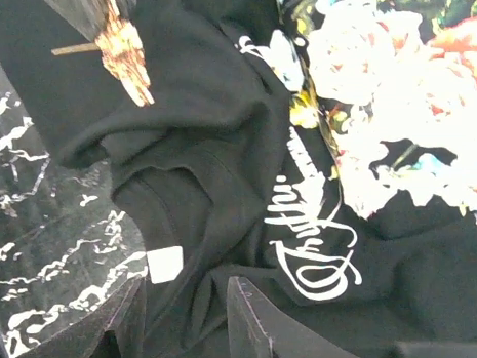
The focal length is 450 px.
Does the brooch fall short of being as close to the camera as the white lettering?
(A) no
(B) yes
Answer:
A
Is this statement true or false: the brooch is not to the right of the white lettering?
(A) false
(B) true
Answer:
B
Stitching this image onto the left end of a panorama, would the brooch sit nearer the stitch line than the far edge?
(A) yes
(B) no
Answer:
B
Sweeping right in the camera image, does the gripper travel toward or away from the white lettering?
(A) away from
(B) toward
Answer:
B
